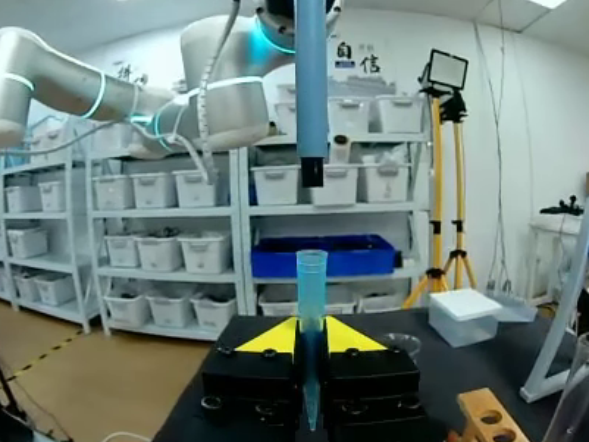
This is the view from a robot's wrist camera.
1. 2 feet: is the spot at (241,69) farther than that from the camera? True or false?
false
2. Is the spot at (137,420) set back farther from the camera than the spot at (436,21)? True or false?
false
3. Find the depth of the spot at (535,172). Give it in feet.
7.1 feet
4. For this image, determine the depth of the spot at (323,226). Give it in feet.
7.7 feet
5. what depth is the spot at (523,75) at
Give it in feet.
6.9 feet
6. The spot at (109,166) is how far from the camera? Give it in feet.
7.5 feet
